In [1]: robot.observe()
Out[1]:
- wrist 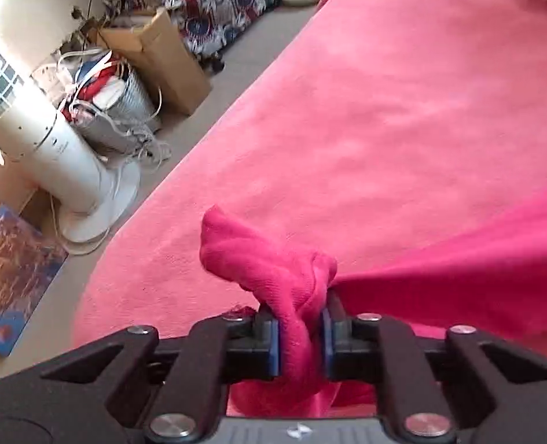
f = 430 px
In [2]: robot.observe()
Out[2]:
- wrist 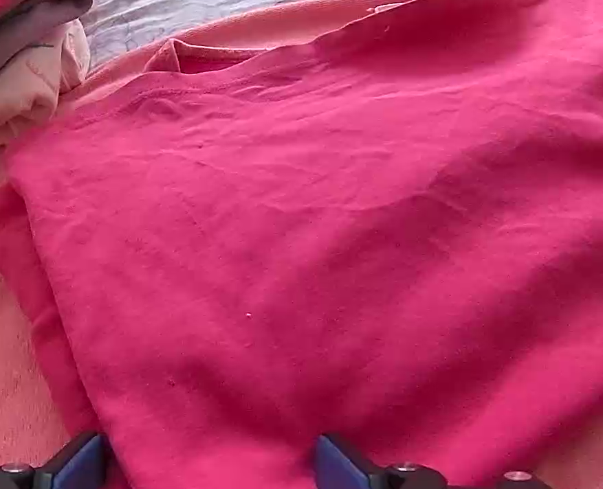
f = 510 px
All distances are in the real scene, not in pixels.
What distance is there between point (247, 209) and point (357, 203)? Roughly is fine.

It comes to 4 cm.

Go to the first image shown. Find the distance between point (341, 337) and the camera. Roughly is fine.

10 cm from the camera.

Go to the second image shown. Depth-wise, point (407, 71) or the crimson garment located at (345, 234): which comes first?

The crimson garment located at (345, 234), by the look of it.

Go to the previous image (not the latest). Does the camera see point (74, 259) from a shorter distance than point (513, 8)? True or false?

False.

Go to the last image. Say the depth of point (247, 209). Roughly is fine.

19 cm or so.

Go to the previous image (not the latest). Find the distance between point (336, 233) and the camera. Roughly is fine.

About 24 cm.

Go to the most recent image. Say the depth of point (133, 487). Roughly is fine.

Looks like 13 cm.

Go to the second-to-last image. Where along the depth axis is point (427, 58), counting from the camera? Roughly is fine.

It's about 29 cm away.

